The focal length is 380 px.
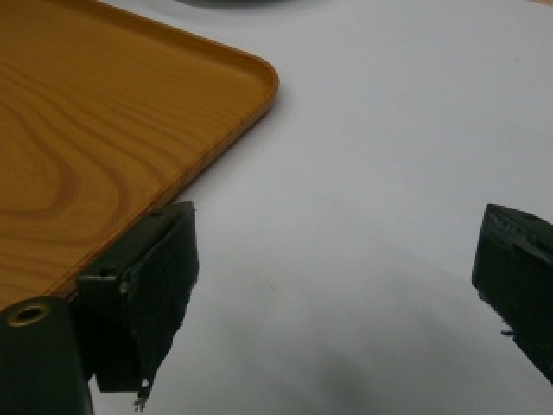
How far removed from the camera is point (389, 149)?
19.9 cm

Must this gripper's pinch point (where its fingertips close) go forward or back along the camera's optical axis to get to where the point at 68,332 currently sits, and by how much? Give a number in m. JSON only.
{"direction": "back", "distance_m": 0.052}

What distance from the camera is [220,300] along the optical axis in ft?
0.480

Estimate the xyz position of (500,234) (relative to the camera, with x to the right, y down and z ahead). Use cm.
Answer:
(5.2, 0.6, 8.4)

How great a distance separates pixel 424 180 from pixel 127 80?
190 mm

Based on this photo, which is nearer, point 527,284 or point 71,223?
point 527,284

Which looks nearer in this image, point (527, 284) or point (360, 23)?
point (527, 284)

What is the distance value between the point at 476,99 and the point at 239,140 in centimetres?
15.0

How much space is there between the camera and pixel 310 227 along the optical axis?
0.168 meters

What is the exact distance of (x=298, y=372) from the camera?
129 millimetres

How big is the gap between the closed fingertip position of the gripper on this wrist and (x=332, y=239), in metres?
0.053

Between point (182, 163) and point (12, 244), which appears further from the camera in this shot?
point (182, 163)

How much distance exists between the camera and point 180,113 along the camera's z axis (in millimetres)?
220

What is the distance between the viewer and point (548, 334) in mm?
70

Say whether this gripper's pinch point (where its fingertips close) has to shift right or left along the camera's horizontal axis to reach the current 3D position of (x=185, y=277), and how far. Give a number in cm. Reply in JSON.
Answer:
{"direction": "left", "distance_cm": 3.7}

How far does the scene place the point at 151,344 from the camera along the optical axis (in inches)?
2.88

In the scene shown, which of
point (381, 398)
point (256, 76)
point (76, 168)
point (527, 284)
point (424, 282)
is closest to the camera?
point (527, 284)

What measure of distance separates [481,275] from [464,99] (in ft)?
0.570

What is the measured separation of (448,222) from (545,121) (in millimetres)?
109

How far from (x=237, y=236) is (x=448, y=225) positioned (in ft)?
0.314

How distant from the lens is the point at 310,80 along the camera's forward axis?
243mm

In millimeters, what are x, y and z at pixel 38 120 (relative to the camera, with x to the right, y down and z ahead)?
(-133, -49, 218)

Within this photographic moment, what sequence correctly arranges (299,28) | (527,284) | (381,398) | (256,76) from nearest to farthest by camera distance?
(527,284) → (381,398) → (256,76) → (299,28)

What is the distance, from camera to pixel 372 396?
0.403 feet

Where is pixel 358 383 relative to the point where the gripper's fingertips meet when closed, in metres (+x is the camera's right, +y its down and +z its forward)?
(0.013, 0.051, 0.014)

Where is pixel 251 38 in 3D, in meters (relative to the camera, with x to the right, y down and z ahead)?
(-0.018, -0.125, 0.279)

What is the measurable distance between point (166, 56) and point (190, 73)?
0.097 feet
